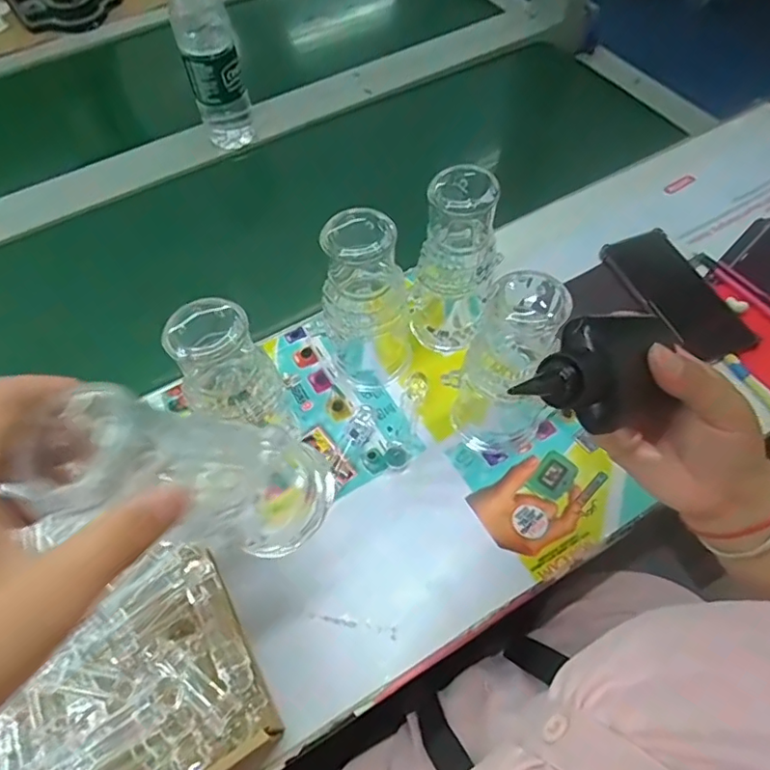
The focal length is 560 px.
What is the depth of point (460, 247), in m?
0.464
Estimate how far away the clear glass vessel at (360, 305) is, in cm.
47.6
